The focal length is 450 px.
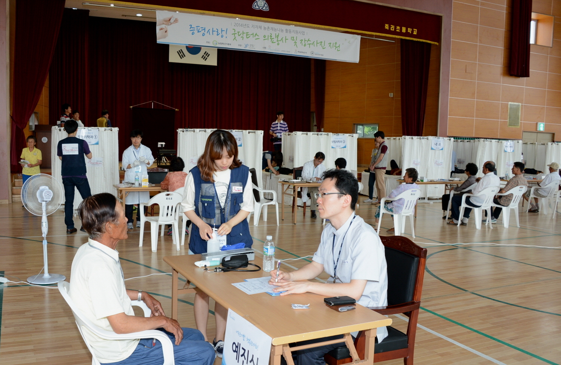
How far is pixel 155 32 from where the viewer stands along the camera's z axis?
1545 centimetres

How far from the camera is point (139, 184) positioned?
6.70 m

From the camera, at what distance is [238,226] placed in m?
3.02

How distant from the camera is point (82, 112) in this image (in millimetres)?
14242

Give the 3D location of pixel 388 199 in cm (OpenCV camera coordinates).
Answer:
(167, 26, 693)

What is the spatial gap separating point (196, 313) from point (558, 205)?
12.0 m

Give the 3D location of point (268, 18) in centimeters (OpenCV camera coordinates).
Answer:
(-26, -354, 966)

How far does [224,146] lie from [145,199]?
14.5ft

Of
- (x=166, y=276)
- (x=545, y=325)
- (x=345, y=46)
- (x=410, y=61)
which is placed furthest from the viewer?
(x=410, y=61)

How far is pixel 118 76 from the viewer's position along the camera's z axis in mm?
15281

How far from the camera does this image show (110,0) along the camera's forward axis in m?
8.30

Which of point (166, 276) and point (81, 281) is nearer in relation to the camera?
point (81, 281)

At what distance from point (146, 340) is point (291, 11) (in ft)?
29.8

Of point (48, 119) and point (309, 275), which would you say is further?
point (48, 119)

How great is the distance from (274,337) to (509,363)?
6.99ft

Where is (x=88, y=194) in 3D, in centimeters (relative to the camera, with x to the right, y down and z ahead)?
(-286, 18, 668)

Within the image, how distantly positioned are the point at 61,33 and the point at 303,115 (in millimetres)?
9121

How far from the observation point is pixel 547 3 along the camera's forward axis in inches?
575

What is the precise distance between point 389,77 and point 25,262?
487 inches

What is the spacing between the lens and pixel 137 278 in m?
4.49

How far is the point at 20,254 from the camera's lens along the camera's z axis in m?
5.29

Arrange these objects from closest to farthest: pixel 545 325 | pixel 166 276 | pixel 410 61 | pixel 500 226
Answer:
pixel 545 325 < pixel 166 276 < pixel 500 226 < pixel 410 61
